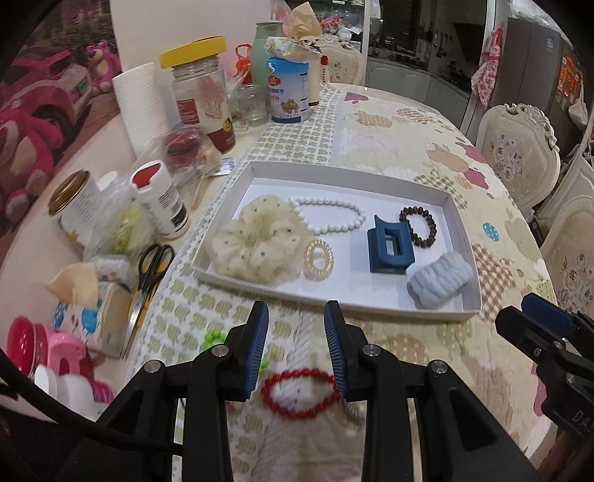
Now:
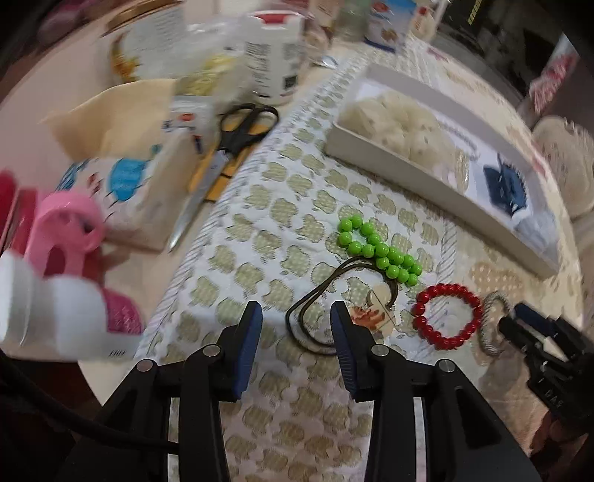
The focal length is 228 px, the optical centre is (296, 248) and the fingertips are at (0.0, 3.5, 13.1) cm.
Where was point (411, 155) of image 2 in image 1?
[253, 272]
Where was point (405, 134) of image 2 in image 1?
[246, 253]
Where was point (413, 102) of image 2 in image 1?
[276, 201]
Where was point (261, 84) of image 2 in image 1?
[159, 227]
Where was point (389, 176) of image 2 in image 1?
[246, 289]
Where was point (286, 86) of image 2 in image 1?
[176, 224]
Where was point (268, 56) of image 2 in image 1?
[152, 210]
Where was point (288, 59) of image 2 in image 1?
[167, 206]
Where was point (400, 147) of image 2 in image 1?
[241, 268]
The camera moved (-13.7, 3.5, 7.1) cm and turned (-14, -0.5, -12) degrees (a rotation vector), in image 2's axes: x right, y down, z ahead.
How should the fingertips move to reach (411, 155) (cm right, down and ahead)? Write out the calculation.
In image 1: (253, 272)
Lens distortion: too large to triangulate
Depth ≈ 15.9 cm
Right of the camera ≈ 9.4 cm
Down from the camera ≈ -7.6 cm
From the fingertips = (right, down, depth) - fingertips = (9.4, -7.6, 15.9) - (0.0, 3.5, 13.1) = (9.4, -11.1, 2.8) cm
If I closed now, would that point be between the fingertips? no
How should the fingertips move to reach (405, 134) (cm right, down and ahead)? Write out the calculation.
In image 1: (246, 253)
Lens distortion: too large to triangulate
Depth ≈ 15.8 cm
Right of the camera ≈ 9.1 cm
Down from the camera ≈ -9.6 cm
From the fingertips = (right, down, depth) - fingertips = (9.1, -9.6, 15.8) - (0.0, 3.5, 13.1) = (9.1, -13.1, 2.7) cm
If I closed now, would that point be between the fingertips? no
